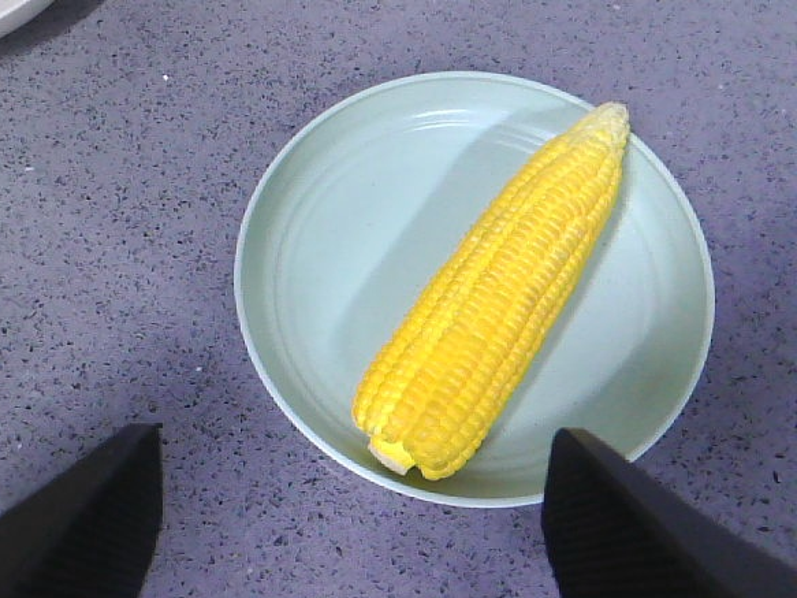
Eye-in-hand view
Query: State the distance between the gripper fingertips and the pale green plate located at column 332, row 260.
Result: 19.1 centimetres
